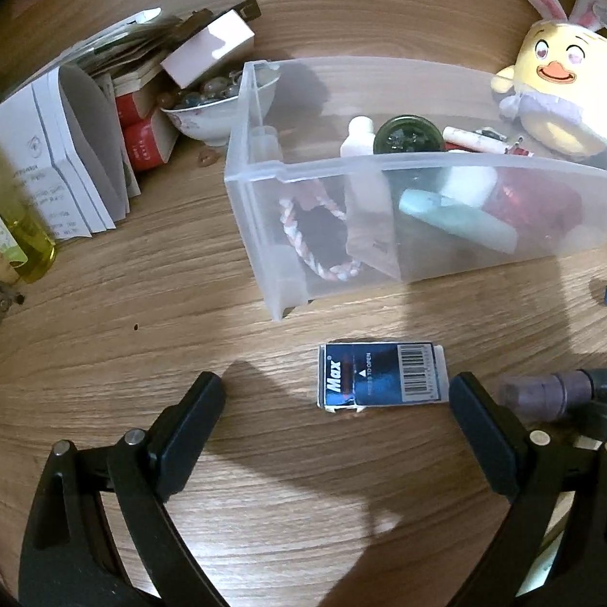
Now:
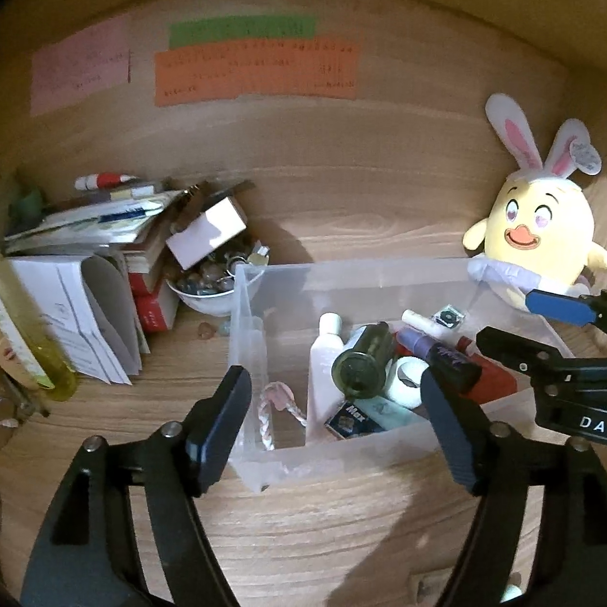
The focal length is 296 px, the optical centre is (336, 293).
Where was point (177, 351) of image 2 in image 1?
[174, 183]
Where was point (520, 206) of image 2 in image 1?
[550, 45]
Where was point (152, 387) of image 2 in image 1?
[141, 223]
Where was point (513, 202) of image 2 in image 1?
[542, 42]
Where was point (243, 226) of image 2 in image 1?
[251, 35]
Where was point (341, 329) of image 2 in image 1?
[373, 133]
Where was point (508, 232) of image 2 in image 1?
[541, 68]
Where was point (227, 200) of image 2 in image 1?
[232, 12]
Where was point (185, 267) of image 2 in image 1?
[183, 86]
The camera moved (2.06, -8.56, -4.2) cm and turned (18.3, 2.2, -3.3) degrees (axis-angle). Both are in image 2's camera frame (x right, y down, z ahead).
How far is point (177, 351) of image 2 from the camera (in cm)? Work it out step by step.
In image 1: (174, 183)
Lens distortion: too large to triangulate
Estimated depth ≈ 25.6 cm
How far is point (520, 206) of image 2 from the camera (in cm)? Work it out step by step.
In image 1: (550, 45)
Lens distortion: too large to triangulate
Estimated depth ≈ 28.9 cm
